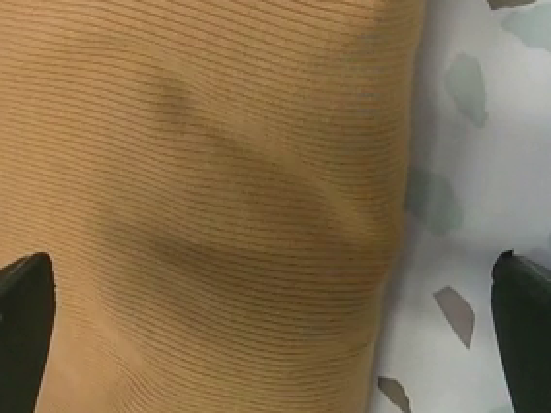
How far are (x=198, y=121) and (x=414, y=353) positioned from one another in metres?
0.072

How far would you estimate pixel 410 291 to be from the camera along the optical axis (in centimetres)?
16.7

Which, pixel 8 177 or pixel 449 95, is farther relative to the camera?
pixel 8 177

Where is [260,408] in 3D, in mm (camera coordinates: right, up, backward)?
(-3, -43, -164)

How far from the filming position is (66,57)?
0.153m

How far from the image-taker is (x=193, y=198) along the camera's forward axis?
0.150 meters

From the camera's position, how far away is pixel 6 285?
125 millimetres

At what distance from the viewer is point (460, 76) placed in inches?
5.68

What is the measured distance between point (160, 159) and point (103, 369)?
0.061 metres

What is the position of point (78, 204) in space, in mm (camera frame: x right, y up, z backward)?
(-43, 1, -166)

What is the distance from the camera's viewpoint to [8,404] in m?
0.125

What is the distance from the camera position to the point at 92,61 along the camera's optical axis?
0.150 meters

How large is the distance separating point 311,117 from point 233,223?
2.8 centimetres

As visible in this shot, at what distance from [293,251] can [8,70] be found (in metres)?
0.074

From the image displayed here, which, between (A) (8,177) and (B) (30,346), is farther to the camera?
(A) (8,177)

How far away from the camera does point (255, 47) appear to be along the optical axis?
0.133 metres

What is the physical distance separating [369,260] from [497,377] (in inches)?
1.52

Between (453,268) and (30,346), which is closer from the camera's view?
(30,346)

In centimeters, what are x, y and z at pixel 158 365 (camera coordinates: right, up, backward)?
(-2.6, -3.5, -16.9)

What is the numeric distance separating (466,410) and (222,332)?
2.23 inches

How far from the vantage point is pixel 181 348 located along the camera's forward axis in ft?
0.536
